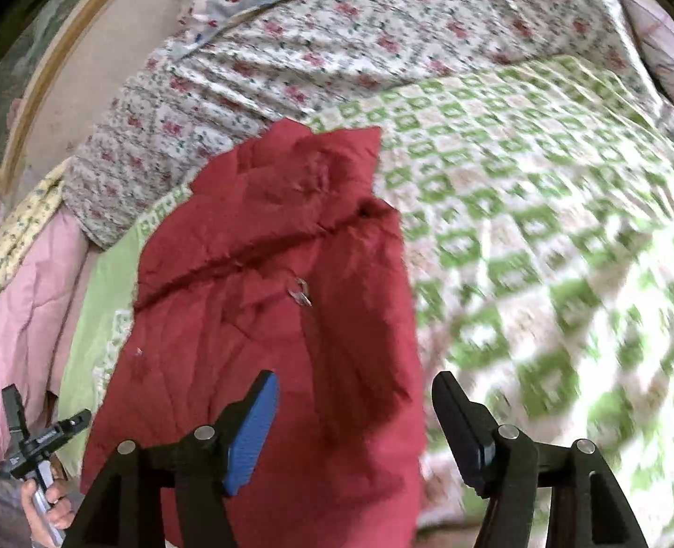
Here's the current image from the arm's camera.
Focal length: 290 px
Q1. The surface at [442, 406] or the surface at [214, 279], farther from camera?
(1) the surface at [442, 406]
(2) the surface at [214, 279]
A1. (2)

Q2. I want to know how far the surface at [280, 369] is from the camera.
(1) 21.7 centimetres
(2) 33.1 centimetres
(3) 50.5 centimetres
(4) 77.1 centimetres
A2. (1)

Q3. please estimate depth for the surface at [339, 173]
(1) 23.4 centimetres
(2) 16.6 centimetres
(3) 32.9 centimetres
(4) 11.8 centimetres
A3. (3)

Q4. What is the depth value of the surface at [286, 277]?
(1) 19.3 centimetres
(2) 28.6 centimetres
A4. (2)

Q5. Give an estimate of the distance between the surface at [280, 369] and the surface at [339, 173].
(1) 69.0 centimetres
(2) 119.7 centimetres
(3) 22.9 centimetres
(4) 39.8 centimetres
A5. (3)

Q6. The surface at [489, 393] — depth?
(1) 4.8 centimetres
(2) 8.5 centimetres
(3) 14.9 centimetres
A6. (3)

